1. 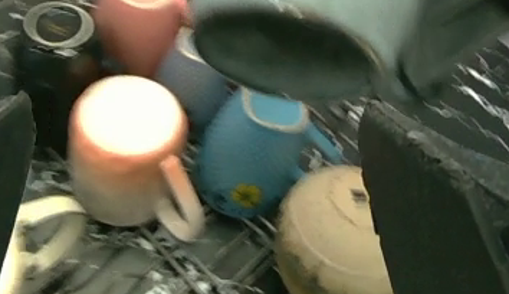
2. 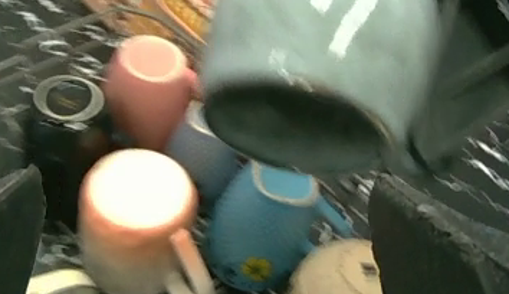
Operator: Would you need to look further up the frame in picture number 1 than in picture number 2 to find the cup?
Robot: Yes
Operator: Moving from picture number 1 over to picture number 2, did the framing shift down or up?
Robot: Up
